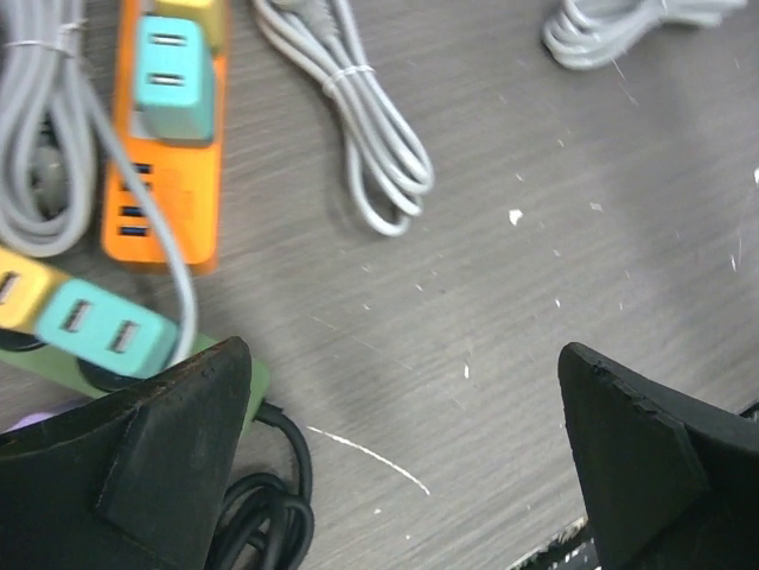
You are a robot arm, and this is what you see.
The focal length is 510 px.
Q1. If the camera image were accidentally flipped horizontally twice, which side of the gripper would the orange power strip be on, left or right?
A1. Left

Q2. Which direction, right or left, would you tug the orange power strip to get it farther from the middle of the image?
A2. Left

Q3. If you were moving the teal plug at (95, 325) instead, would you move it right or left, as the camera sees it, to put it dead centre?
A3. Right

